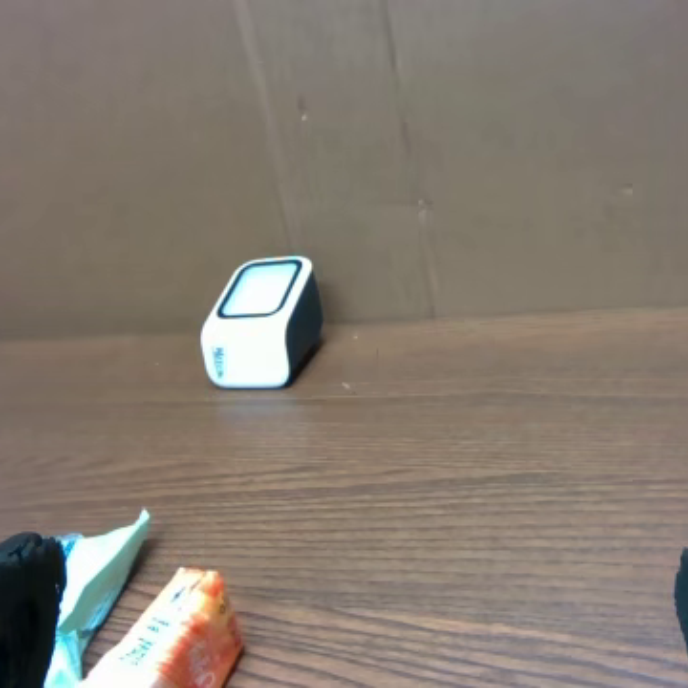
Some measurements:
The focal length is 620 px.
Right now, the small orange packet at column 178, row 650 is 217mm from the gripper tips.
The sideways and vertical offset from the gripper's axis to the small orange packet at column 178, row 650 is 89mm to the left and 161mm down.
